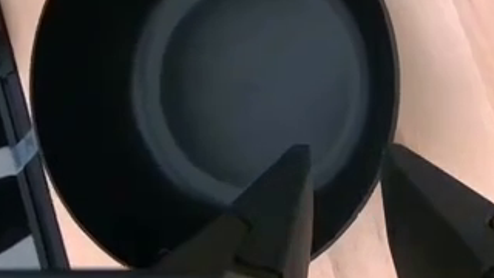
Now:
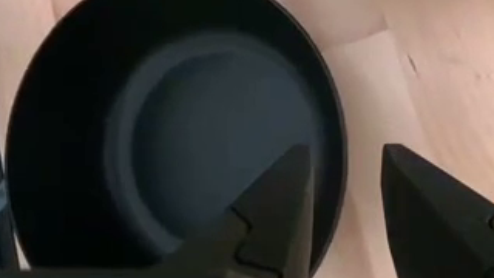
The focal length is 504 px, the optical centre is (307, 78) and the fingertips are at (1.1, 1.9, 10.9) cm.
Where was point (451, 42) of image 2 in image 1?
out of view
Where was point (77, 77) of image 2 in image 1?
[97, 14]
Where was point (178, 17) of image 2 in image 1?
out of view
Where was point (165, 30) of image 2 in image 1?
out of view
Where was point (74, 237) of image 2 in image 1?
[109, 184]
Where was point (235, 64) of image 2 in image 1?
out of view
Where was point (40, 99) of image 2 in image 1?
[61, 41]
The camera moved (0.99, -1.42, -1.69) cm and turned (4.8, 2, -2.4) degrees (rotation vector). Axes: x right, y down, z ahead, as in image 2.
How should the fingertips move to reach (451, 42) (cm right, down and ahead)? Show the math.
In image 1: out of view, so can't triangulate
Depth ≈ 23.5 cm
Right of the camera = (x - centre x) · depth / focal length = (451 - 307) · 23.5 / 504 = 6.7 cm
Down from the camera = (y - centre y) · depth / focal length = (42 - 78) · 23.5 / 504 = -1.7 cm
From the fingertips = (right, down, depth) - fingertips = (6.7, -1.7, 23.5) - (1.1, 1.9, 10.9) = (5.6, -3.6, 12.6) cm
Between the fingers? no
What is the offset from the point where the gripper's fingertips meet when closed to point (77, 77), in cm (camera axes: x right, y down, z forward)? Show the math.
In image 1: (97, 14)
Lens distortion: small
Corrected for the turn = (97, 14) rotated by (-4.8, -2, 2.4) degrees = (80, 47)
Parallax in y = 47 - 77 = -30 px
Pixels from centre = 47 - 78 = -31 px
Depth = (focal length · move down - pixels from centre · move ahead) / parallax = (504 · (-1.42) - (-31) · (-1.69)) / (-30) = (-715.68 - 52.39) / (-30) = -768.07 / (-30) = 25.6 cm
Right of the camera = (x - centre x) · depth / focal length = (77 - 307) · 25.6 / 504 = -11.7 cm
Down from the camera = (y - centre y) · depth / focal length = (77 - 78) · 25.6 / 504 = -0.1 cm
From the fingertips = (right, down, depth) - fingertips = (-11.7, -0.1, 25.6) - (1.1, 1.9, 10.9) = (-12.8, -2.0, 14.7) cm
Between the fingers? no
